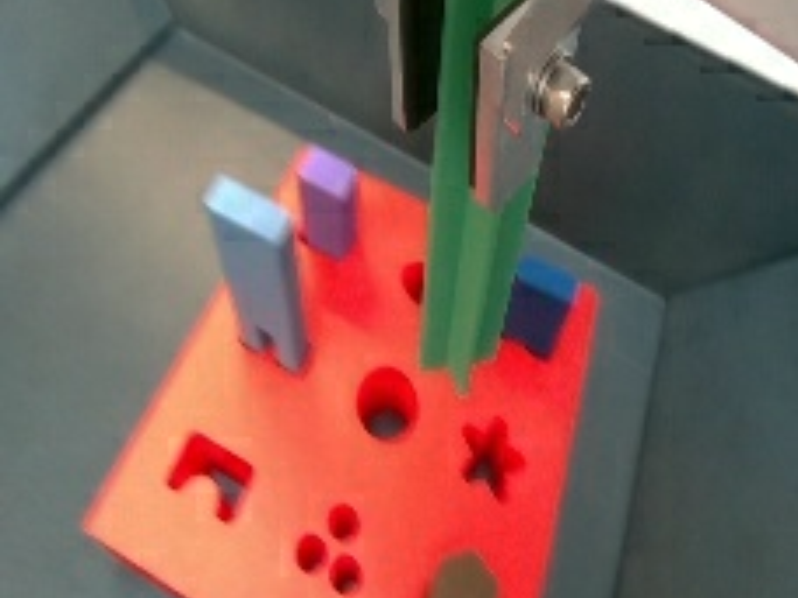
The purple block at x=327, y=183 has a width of 1.4 in.
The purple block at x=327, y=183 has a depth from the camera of 13.1 in.
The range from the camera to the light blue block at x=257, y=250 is 10.3 in.
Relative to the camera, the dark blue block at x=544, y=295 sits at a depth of 12.5 in.
